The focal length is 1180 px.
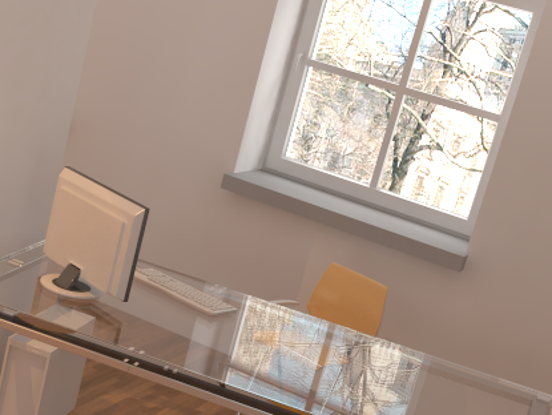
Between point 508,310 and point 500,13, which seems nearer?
point 508,310

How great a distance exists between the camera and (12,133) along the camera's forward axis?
15.9 ft

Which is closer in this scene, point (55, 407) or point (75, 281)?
point (75, 281)

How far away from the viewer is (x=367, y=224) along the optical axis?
5.93m

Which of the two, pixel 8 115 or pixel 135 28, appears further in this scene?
pixel 135 28

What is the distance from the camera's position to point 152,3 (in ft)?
21.0

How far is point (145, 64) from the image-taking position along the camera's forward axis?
6.44 m

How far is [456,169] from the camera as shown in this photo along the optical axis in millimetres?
7969

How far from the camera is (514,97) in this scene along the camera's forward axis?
600 centimetres

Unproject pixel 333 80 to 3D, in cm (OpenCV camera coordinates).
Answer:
(39, -87, 825)

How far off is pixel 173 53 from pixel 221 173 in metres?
0.69

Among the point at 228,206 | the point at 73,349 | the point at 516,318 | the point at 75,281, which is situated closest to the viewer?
the point at 73,349

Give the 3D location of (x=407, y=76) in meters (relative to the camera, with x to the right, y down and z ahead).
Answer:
(0.68, -0.67, 6.22)

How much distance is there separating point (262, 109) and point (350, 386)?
7.84 feet

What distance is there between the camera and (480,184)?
6106 mm

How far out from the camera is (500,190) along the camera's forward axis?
5.74 m

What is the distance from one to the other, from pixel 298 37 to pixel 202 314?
2.26 metres

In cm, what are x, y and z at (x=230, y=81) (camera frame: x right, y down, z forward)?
(-24, -66, 625)

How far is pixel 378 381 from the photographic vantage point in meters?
4.46

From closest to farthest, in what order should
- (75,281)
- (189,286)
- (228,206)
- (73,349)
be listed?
1. (73,349)
2. (75,281)
3. (189,286)
4. (228,206)

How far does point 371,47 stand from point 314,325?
11.8ft

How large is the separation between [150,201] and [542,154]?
2126 mm

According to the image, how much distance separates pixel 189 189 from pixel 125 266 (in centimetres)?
204
